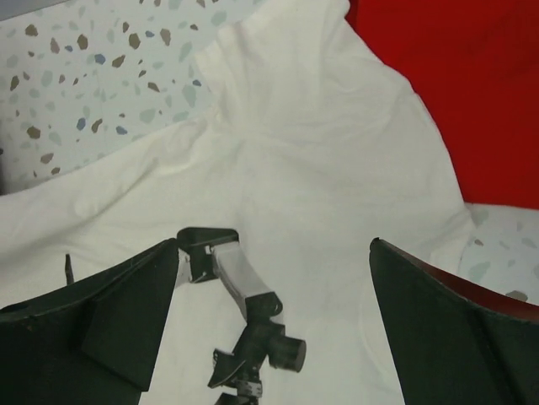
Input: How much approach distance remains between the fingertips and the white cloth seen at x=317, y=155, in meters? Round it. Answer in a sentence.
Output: The axial distance from the jaws to the white cloth seen at x=317, y=155 is 0.18 m.
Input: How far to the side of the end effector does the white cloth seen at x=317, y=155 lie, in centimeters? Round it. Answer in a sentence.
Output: The TCP must translate sideways to align with the white cloth seen at x=317, y=155, by 4 cm to the right.
